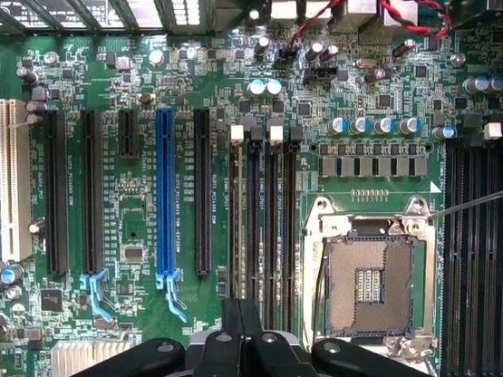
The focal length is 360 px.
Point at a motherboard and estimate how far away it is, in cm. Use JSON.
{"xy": [155, 178], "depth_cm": 20.2}
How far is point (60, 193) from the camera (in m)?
0.199
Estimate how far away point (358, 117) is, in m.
0.202
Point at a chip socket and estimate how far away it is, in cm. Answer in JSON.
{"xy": [369, 271], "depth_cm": 20.4}
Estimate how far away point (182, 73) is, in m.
0.201
